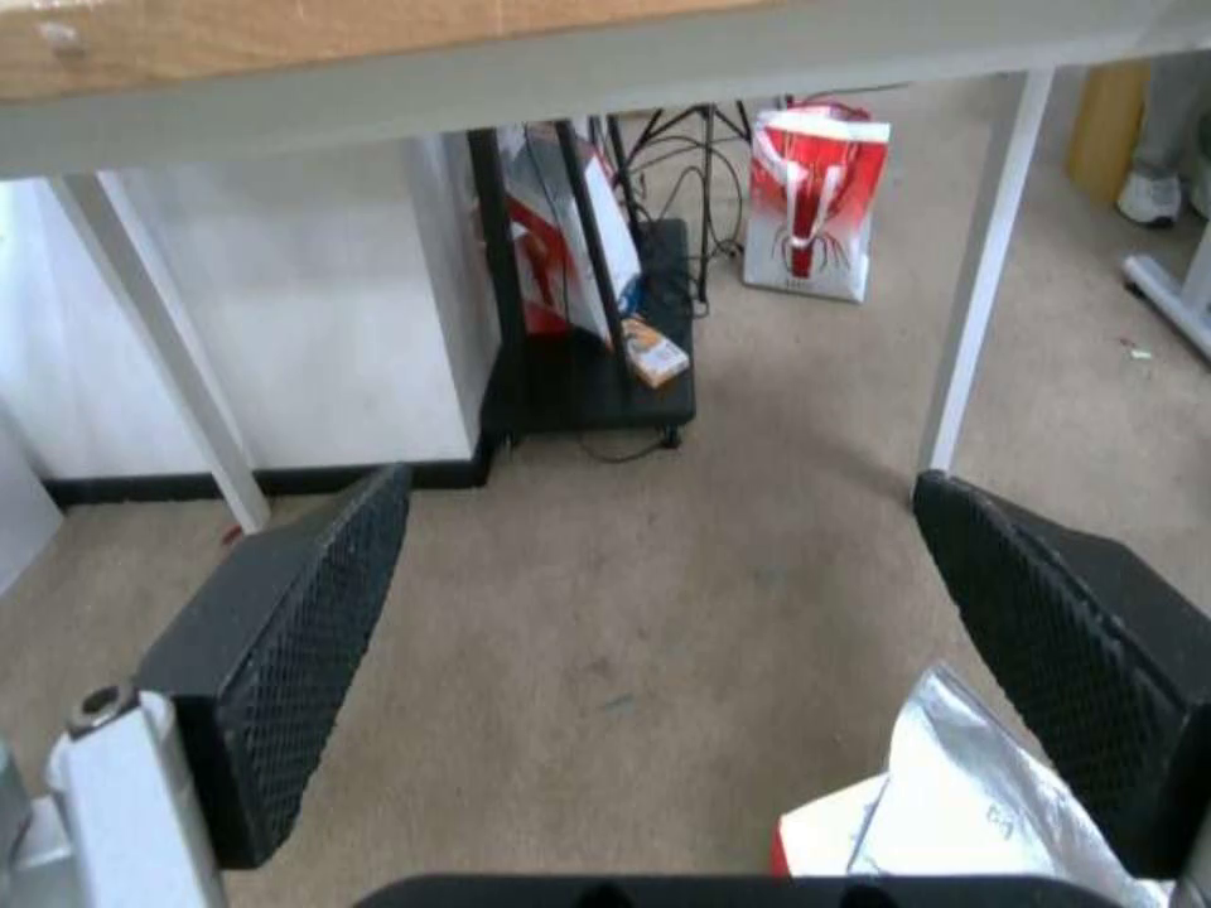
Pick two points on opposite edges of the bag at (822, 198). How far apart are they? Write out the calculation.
Actual size: about 26.4 cm
Edge pixels: (751, 187), (870, 206)
Size in the image = sqrt((870 - 751)^2 + (206 - 187)^2) = 121 px
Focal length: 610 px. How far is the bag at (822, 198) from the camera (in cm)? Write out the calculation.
Distance = focal length * actual size / size in the image = 610 * 26.4 / 121 = 133.1 cm
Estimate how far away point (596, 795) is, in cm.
78.3
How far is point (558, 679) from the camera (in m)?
0.896
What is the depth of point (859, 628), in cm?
90.0
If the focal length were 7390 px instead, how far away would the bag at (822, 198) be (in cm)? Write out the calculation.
Distance = focal length * actual size / size in the image = 7390 * 26.4 / 121 = 1612.4 cm
